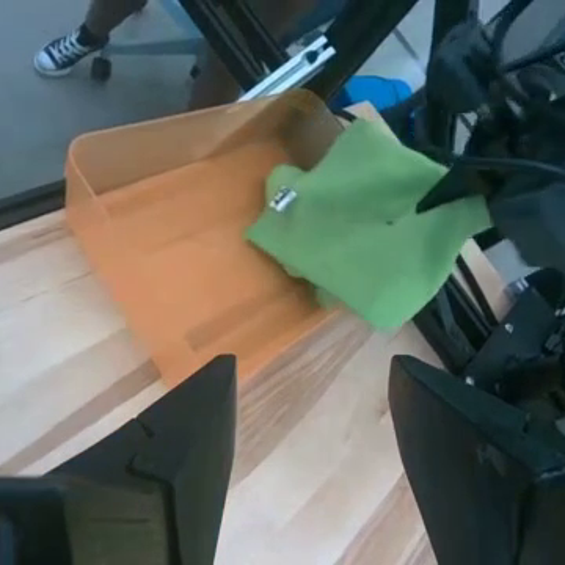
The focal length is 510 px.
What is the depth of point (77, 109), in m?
1.45
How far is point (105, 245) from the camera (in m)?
0.33
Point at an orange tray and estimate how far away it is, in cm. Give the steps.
Position in the image: (164, 174)
Edge pixels: (192, 114), (246, 377)
Size in pixels = sqrt((246 - 192)^2 + (377 - 114)^2) = 268 px
True size: about 20.6 cm
Distance from the camera = focal length * true size / size in pixels = 510 * 20.6 / 268 = 39.2 cm
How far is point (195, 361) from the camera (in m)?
0.31
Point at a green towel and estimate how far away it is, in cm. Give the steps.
Position in the image: (349, 237)
Edge pixels: (313, 282), (419, 154)
Size in pixels = sqrt((419 - 313)^2 + (282 - 154)^2) = 166 px
True size: about 12.7 cm
Distance from the camera = focal length * true size / size in pixels = 510 * 12.7 / 166 = 39.0 cm
